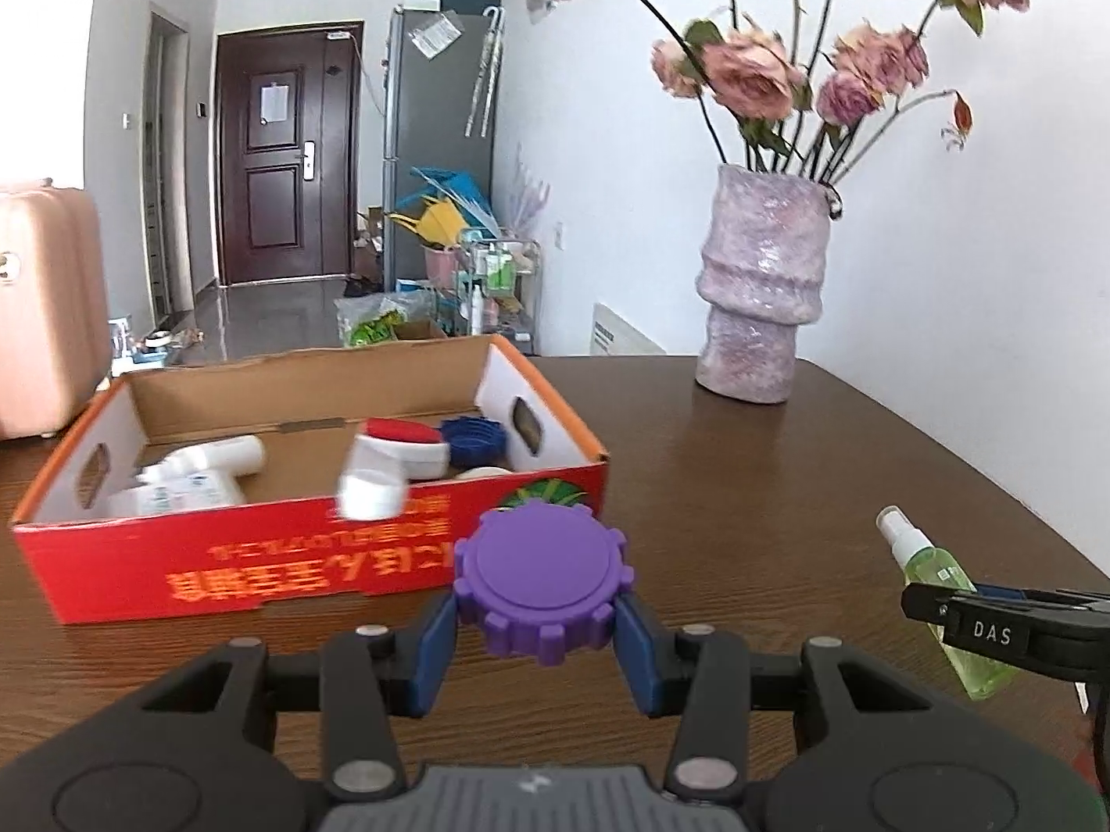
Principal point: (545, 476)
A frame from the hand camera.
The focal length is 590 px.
- x, y, z in mm of the white bottle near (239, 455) relative to the camera (x right, y up, z backward)?
= -209, 6, -374
- With axes x right, y up, z backward, give the vector in mm that goes from the camera to the purple gear.
= 1, -30, -156
